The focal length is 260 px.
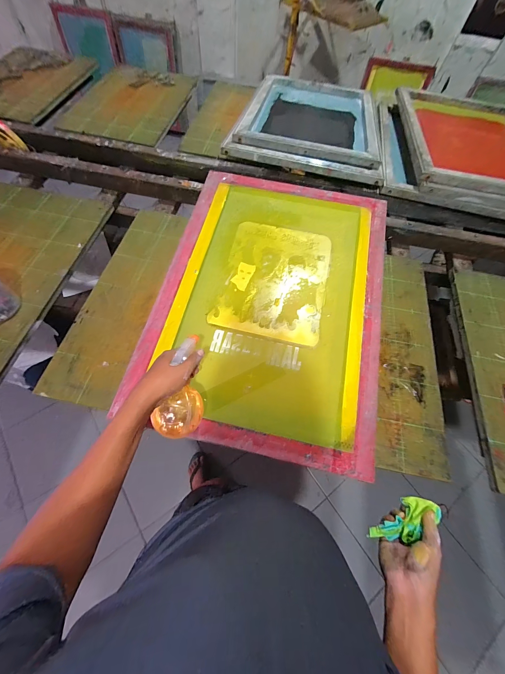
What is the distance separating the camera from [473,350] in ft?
2.057

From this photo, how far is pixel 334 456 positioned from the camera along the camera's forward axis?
19.05 inches

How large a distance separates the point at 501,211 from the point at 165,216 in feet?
3.316

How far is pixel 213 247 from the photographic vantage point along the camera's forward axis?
2.116 ft

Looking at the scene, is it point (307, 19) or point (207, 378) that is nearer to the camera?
point (207, 378)

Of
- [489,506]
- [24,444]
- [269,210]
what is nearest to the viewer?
[269,210]

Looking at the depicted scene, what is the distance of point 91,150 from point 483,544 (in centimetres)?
223.0

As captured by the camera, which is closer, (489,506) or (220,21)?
(489,506)

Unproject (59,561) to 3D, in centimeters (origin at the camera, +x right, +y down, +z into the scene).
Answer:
(-21.0, 24.4, 28.0)

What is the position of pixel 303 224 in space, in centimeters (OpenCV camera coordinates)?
(13.6, -30.1, 68.5)

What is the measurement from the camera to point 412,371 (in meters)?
0.597

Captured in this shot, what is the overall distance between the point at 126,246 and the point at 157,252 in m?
0.085

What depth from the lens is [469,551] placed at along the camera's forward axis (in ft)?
3.812

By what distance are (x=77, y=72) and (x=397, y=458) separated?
1.865 metres

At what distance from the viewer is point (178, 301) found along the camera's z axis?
595 mm

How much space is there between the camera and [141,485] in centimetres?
128.9

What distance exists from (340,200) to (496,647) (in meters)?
1.884

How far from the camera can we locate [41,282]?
2.078 ft

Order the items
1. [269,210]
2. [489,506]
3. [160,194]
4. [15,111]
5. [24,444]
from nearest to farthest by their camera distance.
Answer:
[269,210], [160,194], [15,111], [489,506], [24,444]

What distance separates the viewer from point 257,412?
516 millimetres

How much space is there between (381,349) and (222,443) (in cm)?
43.3

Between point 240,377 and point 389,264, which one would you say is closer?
point 240,377

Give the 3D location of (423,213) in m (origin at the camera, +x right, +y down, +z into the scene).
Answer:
(0.553, -0.401, 0.831)
